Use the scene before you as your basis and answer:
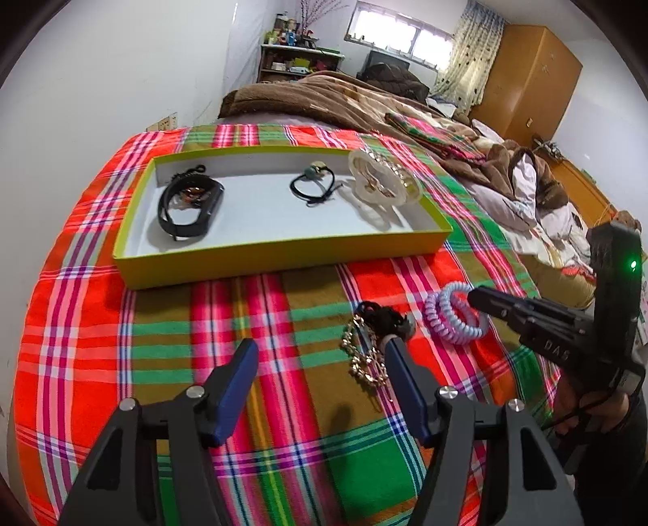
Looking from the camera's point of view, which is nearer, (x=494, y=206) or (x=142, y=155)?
(x=142, y=155)

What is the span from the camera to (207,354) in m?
0.132

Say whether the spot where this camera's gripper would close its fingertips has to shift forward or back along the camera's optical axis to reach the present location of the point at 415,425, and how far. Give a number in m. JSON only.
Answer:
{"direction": "back", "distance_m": 0.061}

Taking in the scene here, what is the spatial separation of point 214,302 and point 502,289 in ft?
0.965

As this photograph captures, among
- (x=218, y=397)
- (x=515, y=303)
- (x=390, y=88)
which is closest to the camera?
(x=218, y=397)

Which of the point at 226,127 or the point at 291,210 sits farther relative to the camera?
the point at 226,127

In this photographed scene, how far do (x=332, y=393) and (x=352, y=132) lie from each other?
1.450ft

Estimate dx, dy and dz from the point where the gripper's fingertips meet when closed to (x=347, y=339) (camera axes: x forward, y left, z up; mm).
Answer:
(27, -18, -5)

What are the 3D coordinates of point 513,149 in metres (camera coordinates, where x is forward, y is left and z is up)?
(0.892, -1.036, 0.692)

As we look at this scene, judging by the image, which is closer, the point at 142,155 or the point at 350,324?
the point at 350,324

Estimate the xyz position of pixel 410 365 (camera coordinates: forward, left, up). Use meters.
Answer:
(0.091, -0.036, -0.035)

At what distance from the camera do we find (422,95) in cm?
174.4

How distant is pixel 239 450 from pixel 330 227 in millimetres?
185

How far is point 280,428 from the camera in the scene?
11.6 centimetres

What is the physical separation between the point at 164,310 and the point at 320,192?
0.188 meters

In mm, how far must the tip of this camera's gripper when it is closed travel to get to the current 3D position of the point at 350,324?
40

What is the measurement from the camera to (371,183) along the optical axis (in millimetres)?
258

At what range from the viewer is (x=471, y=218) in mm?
308

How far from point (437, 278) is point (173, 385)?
224 mm

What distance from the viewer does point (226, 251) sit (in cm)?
14.2

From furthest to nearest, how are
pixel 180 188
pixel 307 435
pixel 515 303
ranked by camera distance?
pixel 180 188 > pixel 515 303 > pixel 307 435

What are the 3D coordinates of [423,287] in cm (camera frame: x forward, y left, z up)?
(20.4, -8.9, -0.8)

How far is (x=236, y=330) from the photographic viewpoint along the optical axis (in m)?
0.146

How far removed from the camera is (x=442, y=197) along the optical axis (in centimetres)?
32.8

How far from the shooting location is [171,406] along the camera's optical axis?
0.207 feet

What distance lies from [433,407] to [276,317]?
11.2cm

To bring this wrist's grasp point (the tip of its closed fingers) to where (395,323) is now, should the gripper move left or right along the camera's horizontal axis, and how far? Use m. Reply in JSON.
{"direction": "right", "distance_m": 0.049}
